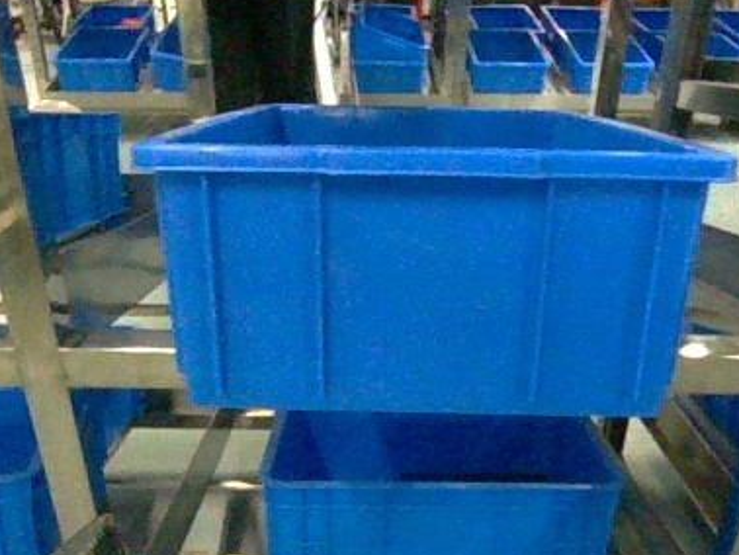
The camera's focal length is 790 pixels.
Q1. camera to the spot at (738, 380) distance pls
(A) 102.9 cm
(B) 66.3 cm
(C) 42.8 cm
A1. B

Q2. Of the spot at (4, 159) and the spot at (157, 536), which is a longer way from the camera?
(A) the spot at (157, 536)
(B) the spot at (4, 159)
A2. A

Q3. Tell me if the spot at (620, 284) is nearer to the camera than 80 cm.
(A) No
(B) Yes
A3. B

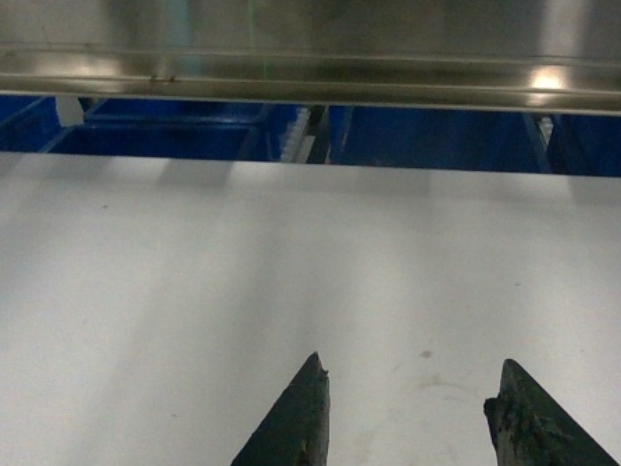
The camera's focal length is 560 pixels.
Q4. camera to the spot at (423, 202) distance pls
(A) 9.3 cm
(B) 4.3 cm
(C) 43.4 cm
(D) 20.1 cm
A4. C

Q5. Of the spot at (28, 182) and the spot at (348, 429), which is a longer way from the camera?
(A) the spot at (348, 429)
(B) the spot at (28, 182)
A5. B

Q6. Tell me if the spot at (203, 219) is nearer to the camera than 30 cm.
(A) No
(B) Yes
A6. A

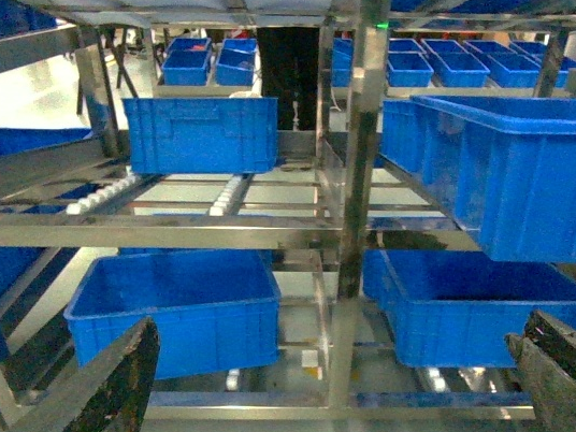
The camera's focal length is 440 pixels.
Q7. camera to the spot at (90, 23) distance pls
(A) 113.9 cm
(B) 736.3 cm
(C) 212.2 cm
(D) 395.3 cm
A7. A

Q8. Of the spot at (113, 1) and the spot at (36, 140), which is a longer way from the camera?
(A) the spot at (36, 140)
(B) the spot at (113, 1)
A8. A

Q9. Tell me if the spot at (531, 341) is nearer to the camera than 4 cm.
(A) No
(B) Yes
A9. A

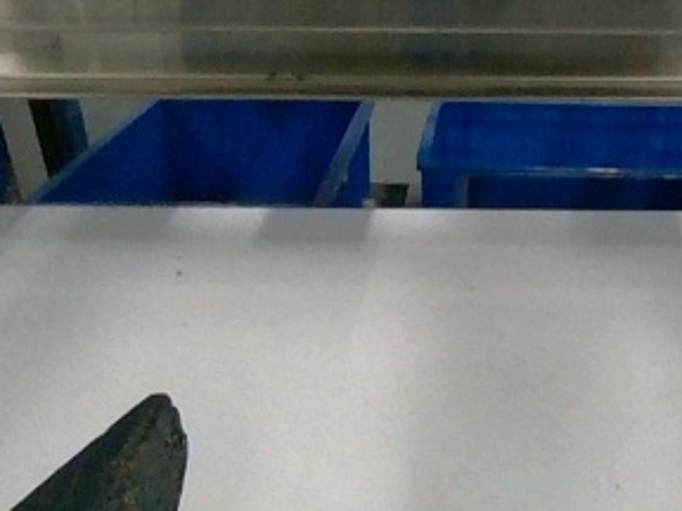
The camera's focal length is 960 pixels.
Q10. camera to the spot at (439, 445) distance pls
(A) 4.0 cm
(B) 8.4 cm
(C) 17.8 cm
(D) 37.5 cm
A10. D

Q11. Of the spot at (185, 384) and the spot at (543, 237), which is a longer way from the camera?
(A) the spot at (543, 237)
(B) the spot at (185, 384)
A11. A

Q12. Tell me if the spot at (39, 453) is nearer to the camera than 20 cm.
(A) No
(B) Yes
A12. A

